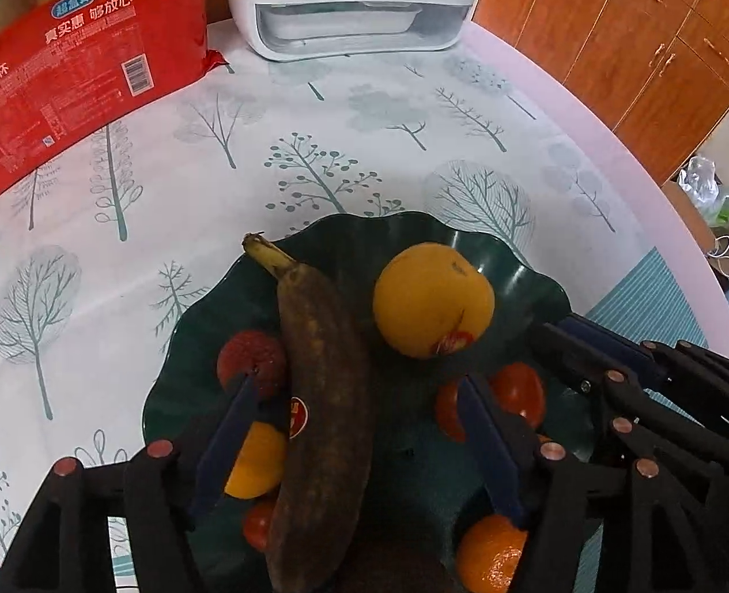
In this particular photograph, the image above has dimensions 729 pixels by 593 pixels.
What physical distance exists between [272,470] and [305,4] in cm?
34.6

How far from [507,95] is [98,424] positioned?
1.464ft

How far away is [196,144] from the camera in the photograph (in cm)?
23.0

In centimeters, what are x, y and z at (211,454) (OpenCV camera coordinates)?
(-3.8, 4.0, 7.6)

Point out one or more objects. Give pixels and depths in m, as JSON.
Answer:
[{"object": "red lychee", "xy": [254, 359], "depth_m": 0.144}, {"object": "dark green wavy plate", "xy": [521, 266], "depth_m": 0.189}, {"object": "small yellow fruit", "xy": [256, 460], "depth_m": 0.128}, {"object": "tree-print tablecloth", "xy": [296, 140], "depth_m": 0.241}, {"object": "brown overripe banana", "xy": [323, 416], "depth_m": 0.128}, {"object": "tangerine", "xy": [490, 557], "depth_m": 0.114}]

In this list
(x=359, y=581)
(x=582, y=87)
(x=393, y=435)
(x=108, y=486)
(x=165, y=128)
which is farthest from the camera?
(x=582, y=87)

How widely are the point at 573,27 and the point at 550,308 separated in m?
1.78

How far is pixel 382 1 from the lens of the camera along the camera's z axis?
240 mm

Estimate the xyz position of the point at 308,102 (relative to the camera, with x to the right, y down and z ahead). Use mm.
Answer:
(-46, -162, 262)

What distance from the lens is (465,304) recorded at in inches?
5.63

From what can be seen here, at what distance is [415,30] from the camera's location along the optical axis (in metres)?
0.31

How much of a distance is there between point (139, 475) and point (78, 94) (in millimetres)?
300

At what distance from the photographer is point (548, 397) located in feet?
0.56

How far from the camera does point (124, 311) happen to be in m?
0.17

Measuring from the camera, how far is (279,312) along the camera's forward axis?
0.553ft

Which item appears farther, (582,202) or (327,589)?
(582,202)

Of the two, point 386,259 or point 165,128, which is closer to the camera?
point 386,259

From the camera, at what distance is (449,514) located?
14.8 centimetres
